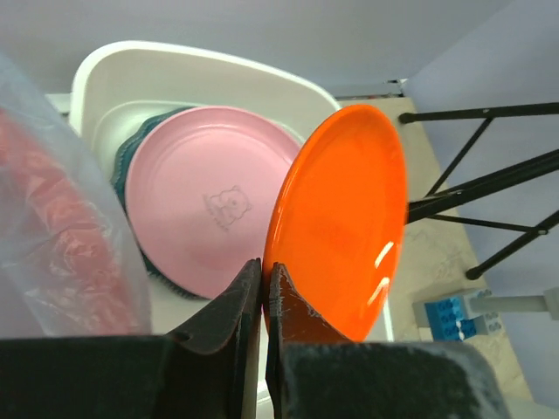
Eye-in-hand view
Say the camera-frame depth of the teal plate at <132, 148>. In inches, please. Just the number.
12.0
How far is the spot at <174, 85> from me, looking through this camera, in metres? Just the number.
0.330
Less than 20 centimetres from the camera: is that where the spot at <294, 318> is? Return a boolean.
true
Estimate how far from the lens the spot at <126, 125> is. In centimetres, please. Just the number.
32.5
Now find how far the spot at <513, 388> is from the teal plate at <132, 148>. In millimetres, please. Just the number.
644
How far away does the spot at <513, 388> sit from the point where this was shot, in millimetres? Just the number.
533
